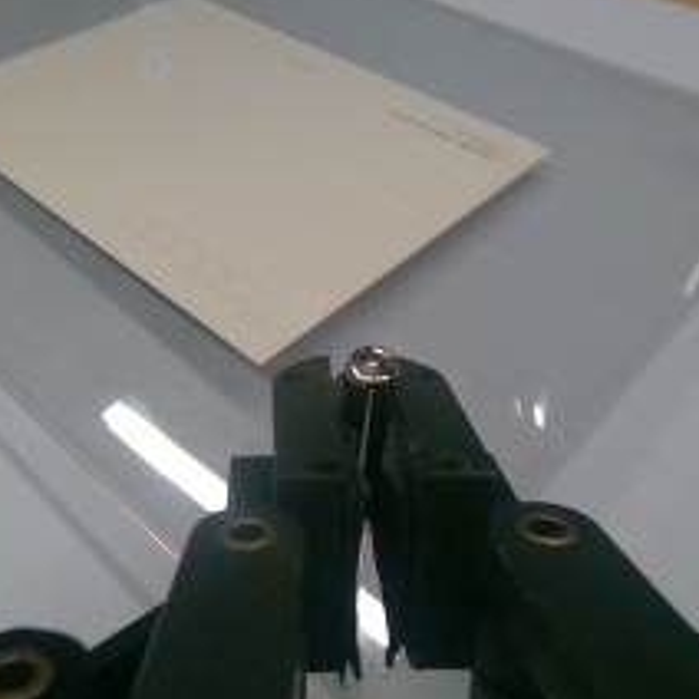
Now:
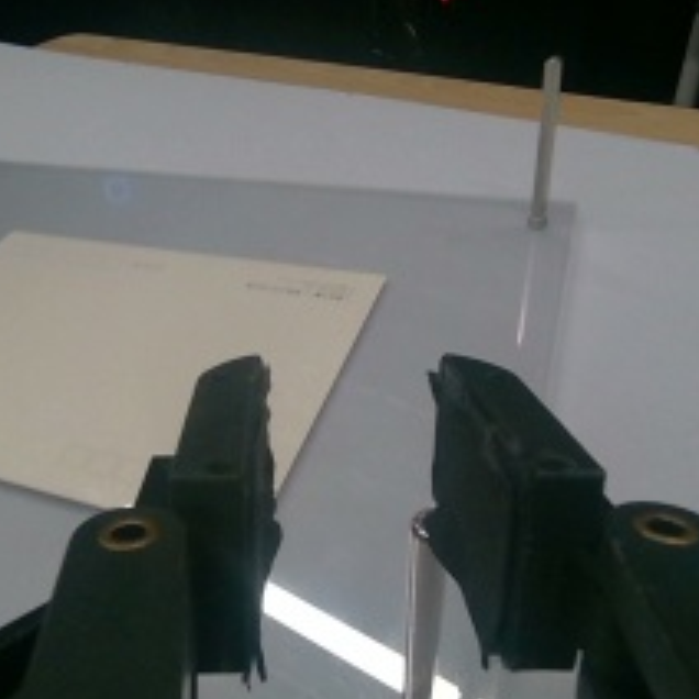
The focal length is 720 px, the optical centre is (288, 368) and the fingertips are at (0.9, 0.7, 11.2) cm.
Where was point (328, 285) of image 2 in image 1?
[480, 138]
